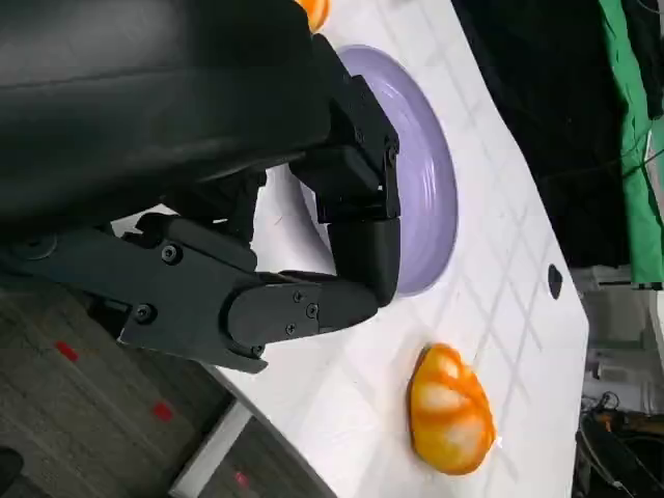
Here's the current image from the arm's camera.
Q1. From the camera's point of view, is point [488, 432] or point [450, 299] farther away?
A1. point [450, 299]

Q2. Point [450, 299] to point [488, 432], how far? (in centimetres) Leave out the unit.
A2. 12.9

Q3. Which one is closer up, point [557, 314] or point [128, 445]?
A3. point [557, 314]

